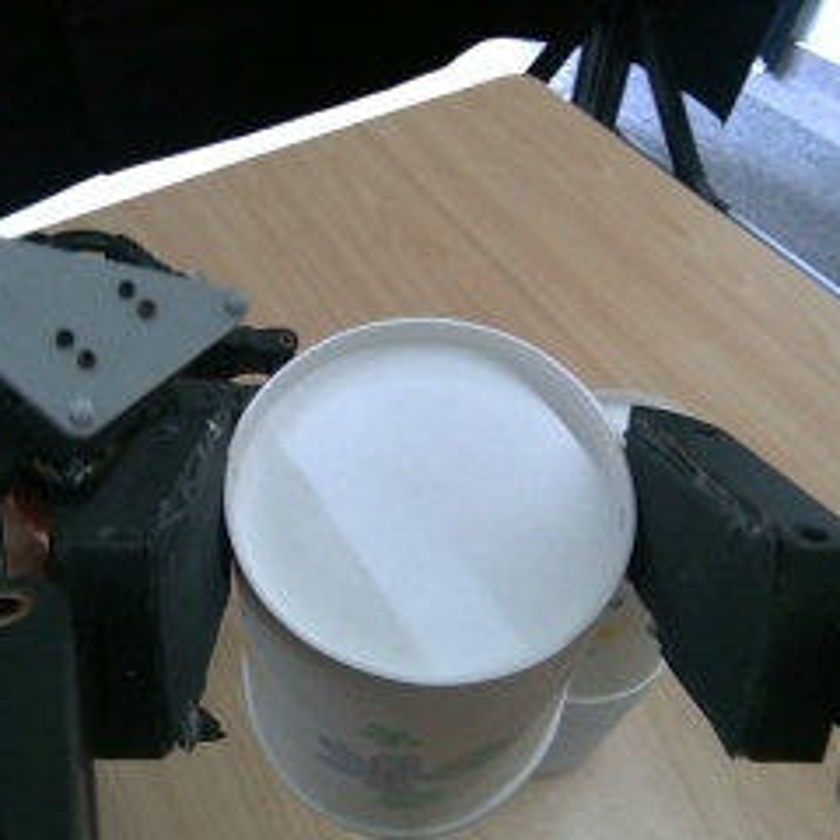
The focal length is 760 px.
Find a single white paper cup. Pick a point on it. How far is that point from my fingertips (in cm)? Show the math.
Where the fingertips would meet: pixel (419, 463), depth ~ 11.2 cm
Single white paper cup: pixel (425, 526), depth ~ 9.1 cm
Forward = object depth - fingertip depth = 9.1 - 11.2 = -2.1 cm
Right of the fingertips ~ -0.1 cm
Down from the fingertips ~ 0.6 cm
Total distance = sqrt(forward**2 + right**2 + down**2) = sqrt((-2.1)**2 + (-0.1)**2 + 0.6**2) = 2.2 cm
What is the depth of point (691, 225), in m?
0.522
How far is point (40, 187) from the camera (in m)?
1.279
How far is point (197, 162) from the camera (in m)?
1.434
